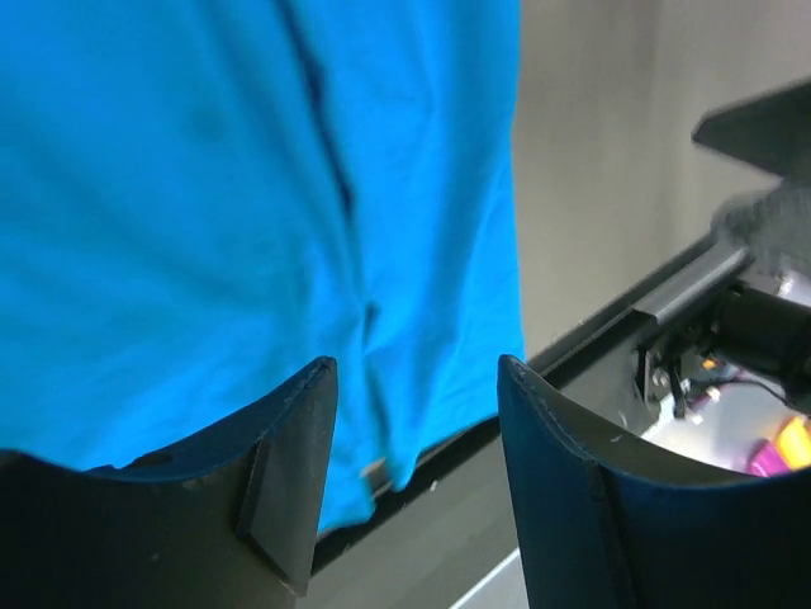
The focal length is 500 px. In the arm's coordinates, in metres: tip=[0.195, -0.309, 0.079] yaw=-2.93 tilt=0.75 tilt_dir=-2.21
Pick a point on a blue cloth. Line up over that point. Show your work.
Blue cloth: pixel (251, 187)
Spot straight below the gripper: (328, 304)
Offset right in the picture ~ -0.024 m
Offset up in the picture ~ 0.049 m
Picture right, in the arm's axes = (cos(yaw), sin(yaw)) = (cos(-2.93), sin(-2.93)) = (-0.978, -0.210)
Picture up, in the arm's axes = (-sin(yaw), cos(yaw)) = (0.210, -0.978)
Move = offset right * picture right + offset up * picture up = -0.024 * (-0.978, -0.210) + 0.049 * (0.210, -0.978) = (0.034, -0.043) m
New position = tip + move = (0.195, -0.309) + (0.034, -0.043) = (0.229, -0.352) m
Distance to move = sqrt(0.034**2 + (-0.043)**2) = 0.055 m
Already lined up (within 0.02 m)? 0.055 >= 0.02, so no
